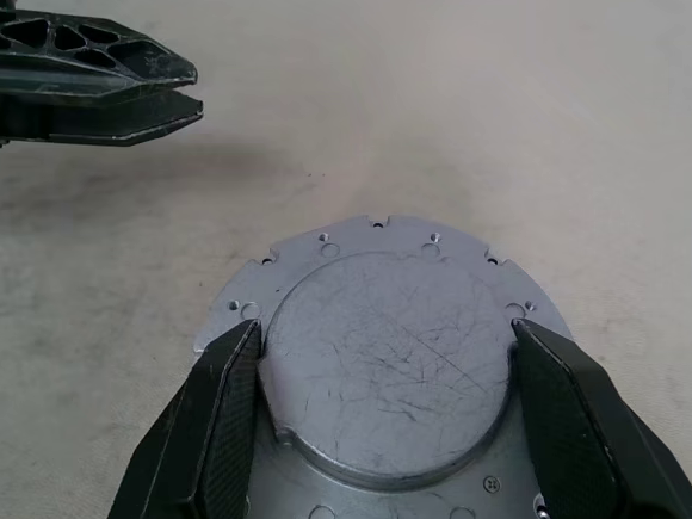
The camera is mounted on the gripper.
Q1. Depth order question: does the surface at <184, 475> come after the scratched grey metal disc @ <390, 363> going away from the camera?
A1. No.

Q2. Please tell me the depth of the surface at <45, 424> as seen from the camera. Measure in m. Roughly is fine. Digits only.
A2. 0.13

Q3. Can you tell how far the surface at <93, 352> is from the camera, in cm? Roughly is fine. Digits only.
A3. 14

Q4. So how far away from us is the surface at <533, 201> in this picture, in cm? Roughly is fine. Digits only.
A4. 17

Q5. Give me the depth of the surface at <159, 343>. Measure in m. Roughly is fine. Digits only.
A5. 0.14

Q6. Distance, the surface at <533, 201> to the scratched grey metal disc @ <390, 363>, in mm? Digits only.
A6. 108

